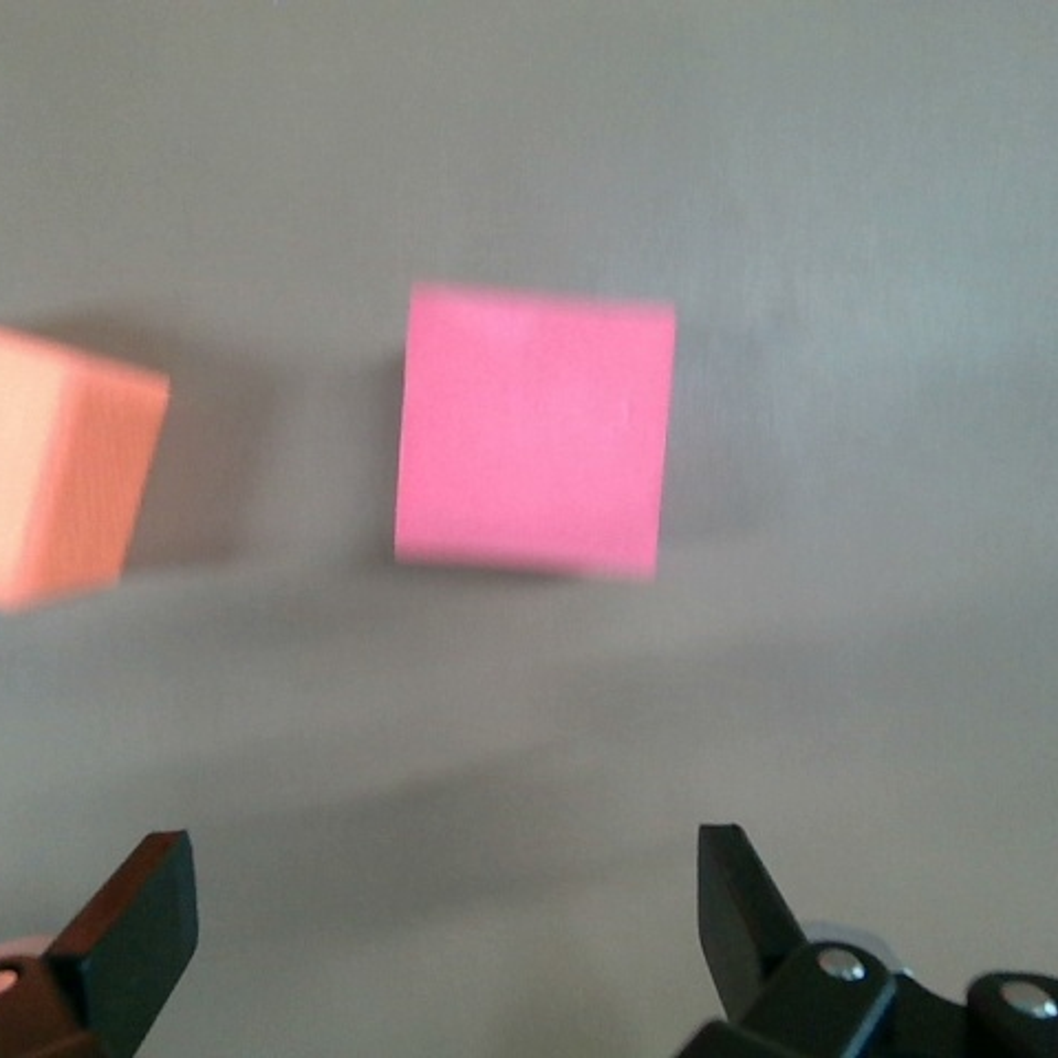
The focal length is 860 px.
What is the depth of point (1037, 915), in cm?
25.4
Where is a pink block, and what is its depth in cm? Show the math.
Pixel: (534, 424)
Edges: (405, 421), (664, 443)
Size in the image = sqrt((664 - 405)**2 + (443 - 421)**2) = 260 px
Physical size ~ 5.8 cm
Depth = focal length * physical size / size in the image = 860 * 5.8 / 260 = 19.2 cm
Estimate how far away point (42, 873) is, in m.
0.260
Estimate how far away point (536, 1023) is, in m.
0.260
